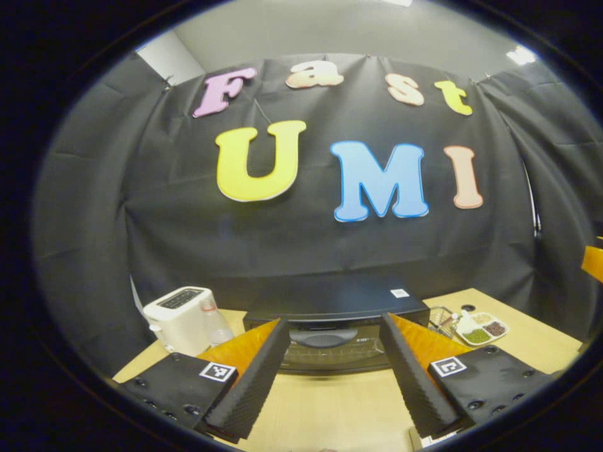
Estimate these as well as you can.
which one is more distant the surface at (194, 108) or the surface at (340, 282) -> The surface at (194, 108).
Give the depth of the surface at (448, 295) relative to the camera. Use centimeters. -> 59.7cm.
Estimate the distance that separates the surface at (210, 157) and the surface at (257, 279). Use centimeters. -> 55.7cm.
